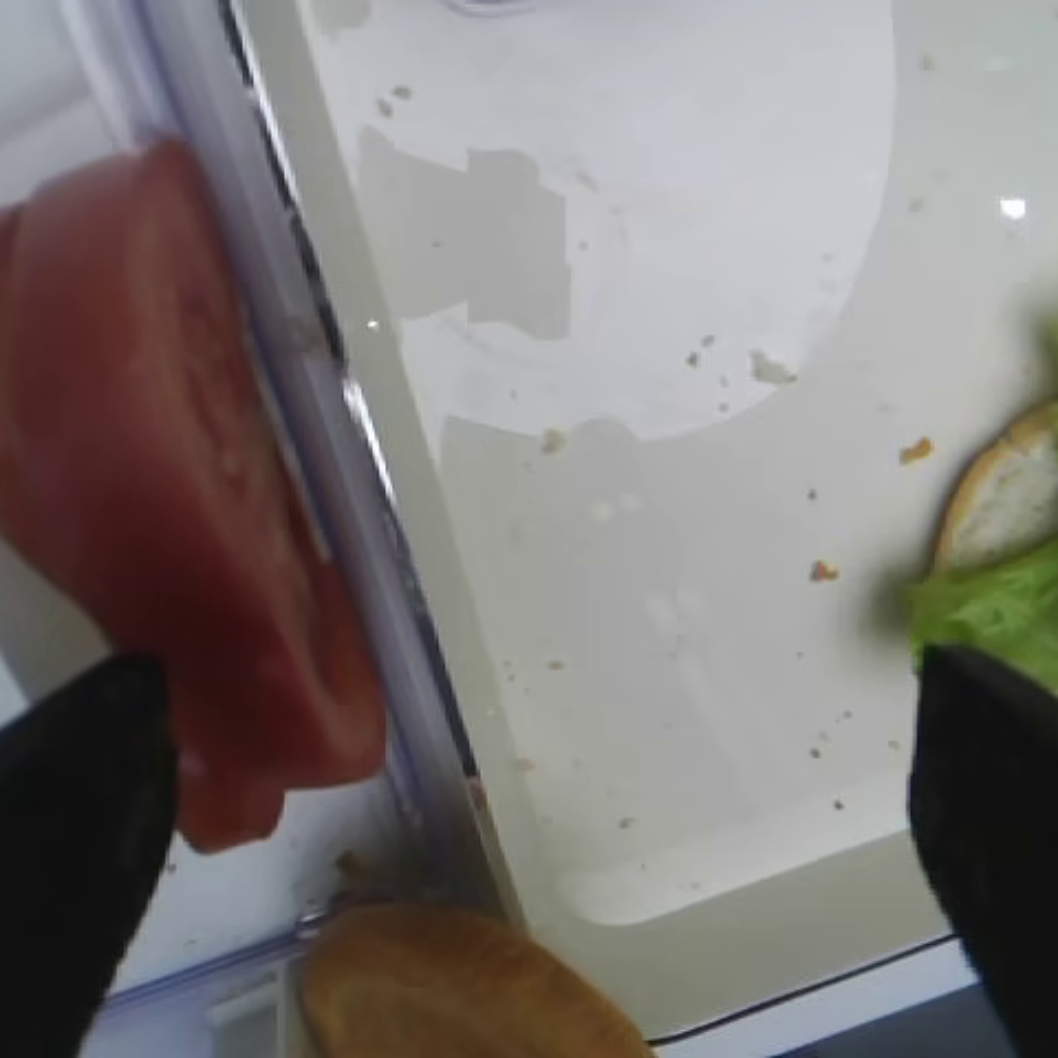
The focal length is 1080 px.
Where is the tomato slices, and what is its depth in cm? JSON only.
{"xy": [139, 488], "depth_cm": 11.1}
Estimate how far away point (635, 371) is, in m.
0.200
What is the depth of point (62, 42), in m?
0.162
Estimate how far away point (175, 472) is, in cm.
11.2
